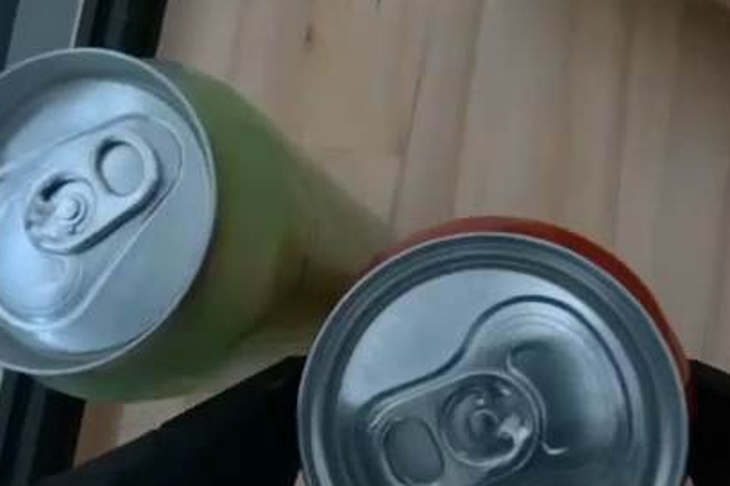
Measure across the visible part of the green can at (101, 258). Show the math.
Actual span ≈ 5.8 cm
Edges: (5, 365), (243, 100)
Apparent span = √((243 − 5)² + (365 − 100)²) = 356 px
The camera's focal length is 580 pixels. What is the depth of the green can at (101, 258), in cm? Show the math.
Depth = focal length × actual span / apparent span = 580 × 5.8 / 356 = 9.4 cm
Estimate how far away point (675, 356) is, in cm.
8.0
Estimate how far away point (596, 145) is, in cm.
20.1
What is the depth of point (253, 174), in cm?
9.6
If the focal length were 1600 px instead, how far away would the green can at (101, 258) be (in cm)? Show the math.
Depth = focal length × actual span / apparent span = 1600 × 5.8 / 356 = 26.1 cm
